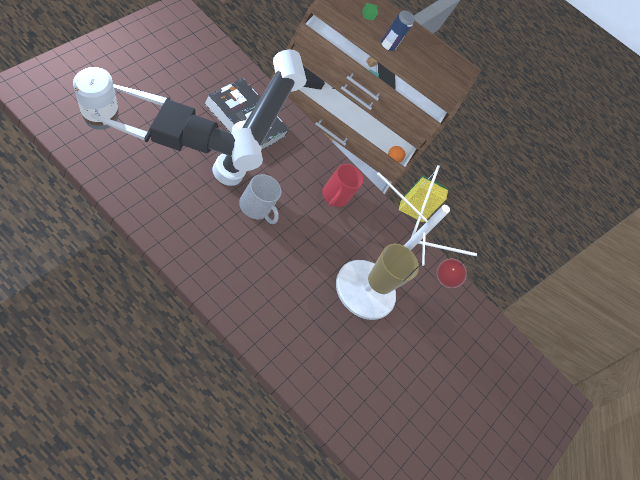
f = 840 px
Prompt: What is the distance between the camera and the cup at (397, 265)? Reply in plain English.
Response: About 188 cm from the camera.

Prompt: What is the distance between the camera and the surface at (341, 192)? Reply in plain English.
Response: About 206 cm from the camera.

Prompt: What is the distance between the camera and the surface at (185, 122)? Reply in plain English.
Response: About 167 cm from the camera.

